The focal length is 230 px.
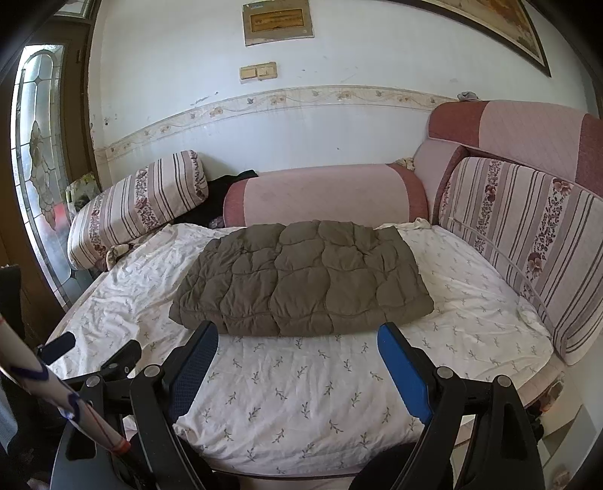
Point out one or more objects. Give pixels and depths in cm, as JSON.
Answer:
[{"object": "long pink bolster cushion", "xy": [324, 196], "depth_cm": 80.9}, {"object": "white leaf-print sheet", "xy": [302, 396], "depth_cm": 30.8}]

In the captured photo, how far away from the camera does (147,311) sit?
491mm

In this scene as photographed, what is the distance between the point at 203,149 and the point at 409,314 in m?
1.091

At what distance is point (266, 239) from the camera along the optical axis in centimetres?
55.1

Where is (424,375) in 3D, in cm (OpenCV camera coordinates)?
(5.1, 4.7, 7.5)

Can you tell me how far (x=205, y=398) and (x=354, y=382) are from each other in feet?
0.790

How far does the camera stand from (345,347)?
0.392 metres

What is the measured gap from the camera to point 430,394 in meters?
0.065

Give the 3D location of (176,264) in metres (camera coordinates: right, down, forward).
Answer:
(-0.408, 0.017, 0.707)

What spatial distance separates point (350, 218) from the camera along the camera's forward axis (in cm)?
81.3

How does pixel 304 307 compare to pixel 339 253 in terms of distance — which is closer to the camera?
pixel 304 307

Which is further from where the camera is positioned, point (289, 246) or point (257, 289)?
point (289, 246)

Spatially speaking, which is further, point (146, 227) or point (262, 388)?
point (146, 227)

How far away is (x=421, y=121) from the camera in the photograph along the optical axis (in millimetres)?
869

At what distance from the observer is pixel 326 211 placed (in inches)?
31.84

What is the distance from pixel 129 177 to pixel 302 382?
3.638ft

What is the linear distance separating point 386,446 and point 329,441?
0.080 meters

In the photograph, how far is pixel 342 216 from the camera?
2.662ft
